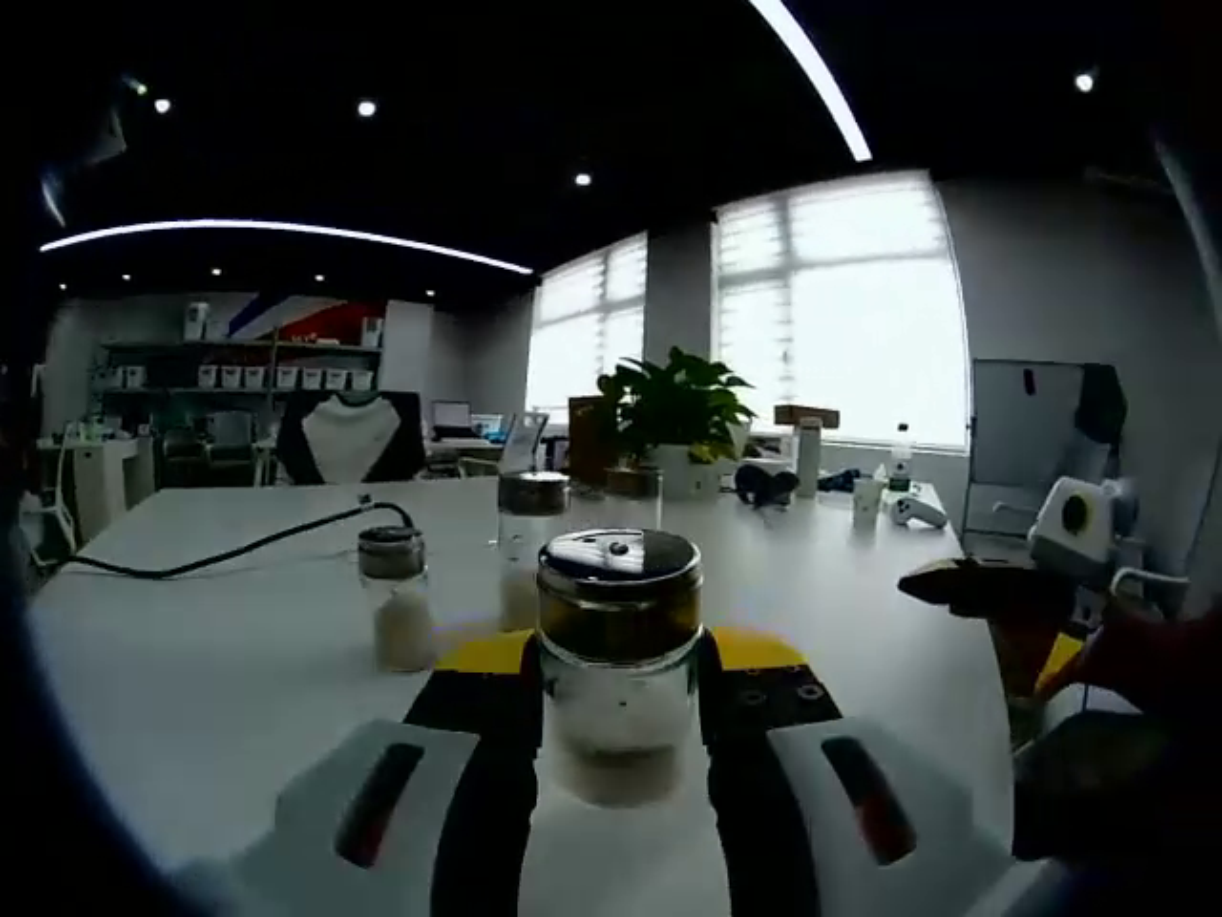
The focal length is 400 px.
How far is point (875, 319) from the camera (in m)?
1.912
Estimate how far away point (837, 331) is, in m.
2.093
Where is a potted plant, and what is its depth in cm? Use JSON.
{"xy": [676, 411], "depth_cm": 95.1}
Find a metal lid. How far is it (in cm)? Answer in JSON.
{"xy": [524, 491], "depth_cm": 26.4}
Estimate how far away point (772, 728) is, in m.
0.057
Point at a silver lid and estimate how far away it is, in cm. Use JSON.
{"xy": [388, 549], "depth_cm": 19.9}
